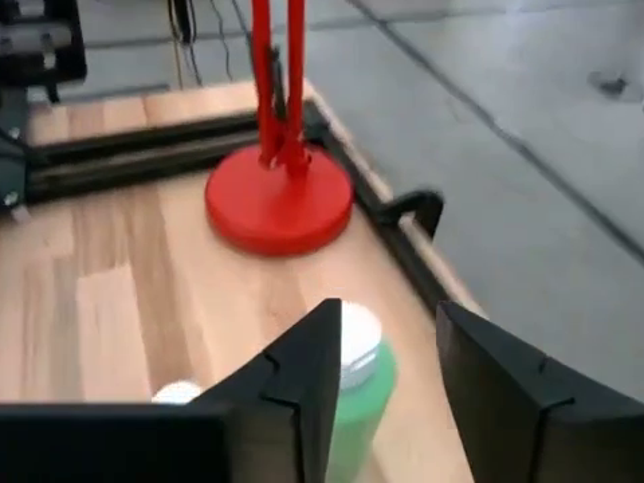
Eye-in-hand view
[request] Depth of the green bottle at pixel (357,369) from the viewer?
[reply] 0.175 meters
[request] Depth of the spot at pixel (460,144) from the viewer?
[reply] 2.099 meters
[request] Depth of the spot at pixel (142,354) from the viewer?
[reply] 0.343 meters
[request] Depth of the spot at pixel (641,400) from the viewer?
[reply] 1.234 meters
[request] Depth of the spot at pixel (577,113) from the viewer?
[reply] 2.351 meters
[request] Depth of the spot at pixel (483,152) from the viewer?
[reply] 2.064 meters
